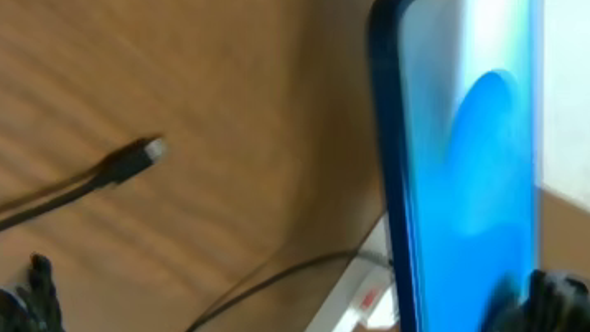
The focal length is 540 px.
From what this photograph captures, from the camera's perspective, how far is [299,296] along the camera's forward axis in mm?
489

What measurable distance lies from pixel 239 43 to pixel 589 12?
1.036ft

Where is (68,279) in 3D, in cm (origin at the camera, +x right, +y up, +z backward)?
(-11.1, -5.5, -26.8)

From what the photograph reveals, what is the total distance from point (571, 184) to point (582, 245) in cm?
9.9

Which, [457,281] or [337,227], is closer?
[457,281]

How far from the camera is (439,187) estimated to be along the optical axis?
131 millimetres

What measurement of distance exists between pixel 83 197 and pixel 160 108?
2.11 inches

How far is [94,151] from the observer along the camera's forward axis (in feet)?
0.783

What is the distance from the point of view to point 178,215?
0.999 feet

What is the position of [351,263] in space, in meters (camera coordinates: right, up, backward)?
(0.056, -0.095, -0.538)

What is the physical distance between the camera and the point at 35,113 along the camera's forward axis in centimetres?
20.8

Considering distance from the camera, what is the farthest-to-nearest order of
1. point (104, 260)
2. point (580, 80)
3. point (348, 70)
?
point (580, 80) > point (348, 70) > point (104, 260)

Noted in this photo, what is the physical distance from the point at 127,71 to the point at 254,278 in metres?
0.223

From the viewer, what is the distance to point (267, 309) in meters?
0.455

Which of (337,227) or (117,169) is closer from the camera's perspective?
(117,169)

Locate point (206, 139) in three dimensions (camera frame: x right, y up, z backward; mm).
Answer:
(-48, 15, -290)

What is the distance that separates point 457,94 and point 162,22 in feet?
0.487

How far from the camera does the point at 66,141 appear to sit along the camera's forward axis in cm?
22.5

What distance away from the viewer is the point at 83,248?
26.4 centimetres

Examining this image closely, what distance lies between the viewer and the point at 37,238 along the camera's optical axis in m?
0.240

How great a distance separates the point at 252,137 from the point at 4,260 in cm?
14.4

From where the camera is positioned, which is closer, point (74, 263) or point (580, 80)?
point (74, 263)

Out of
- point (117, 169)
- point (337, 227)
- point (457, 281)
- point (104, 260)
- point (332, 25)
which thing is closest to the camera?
point (457, 281)
